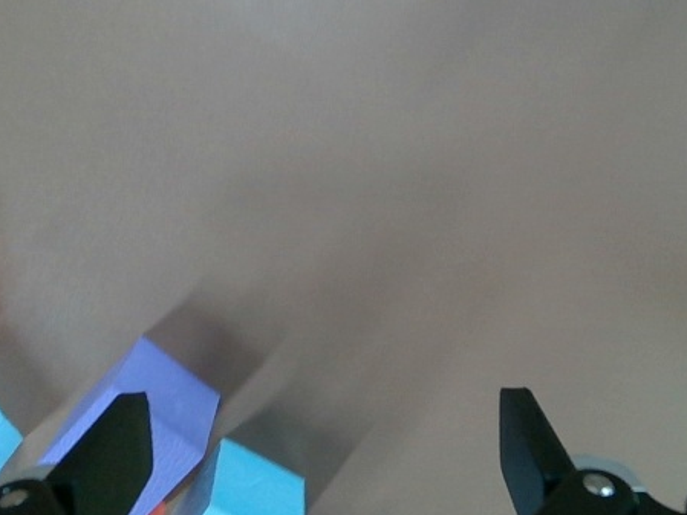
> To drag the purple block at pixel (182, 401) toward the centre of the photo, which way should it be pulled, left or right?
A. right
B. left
A
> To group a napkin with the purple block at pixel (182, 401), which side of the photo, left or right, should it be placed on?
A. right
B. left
B
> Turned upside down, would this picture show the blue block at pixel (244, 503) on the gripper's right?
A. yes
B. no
A
